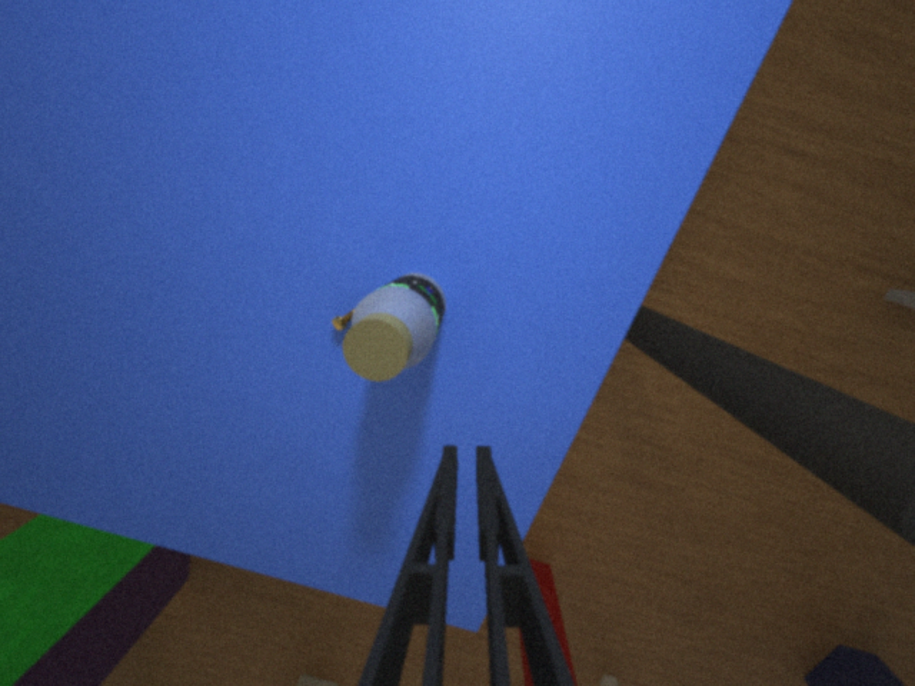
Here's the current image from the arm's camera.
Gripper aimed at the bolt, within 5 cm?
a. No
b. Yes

a

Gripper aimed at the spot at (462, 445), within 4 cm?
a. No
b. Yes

a

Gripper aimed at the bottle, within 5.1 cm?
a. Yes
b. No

b

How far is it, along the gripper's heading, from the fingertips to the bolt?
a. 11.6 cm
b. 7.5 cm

a

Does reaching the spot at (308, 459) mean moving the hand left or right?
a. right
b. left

b

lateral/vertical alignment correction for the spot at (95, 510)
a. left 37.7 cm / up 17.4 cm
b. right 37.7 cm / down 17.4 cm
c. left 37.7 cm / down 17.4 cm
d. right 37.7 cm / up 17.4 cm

c

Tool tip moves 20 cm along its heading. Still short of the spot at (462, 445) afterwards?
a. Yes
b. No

b

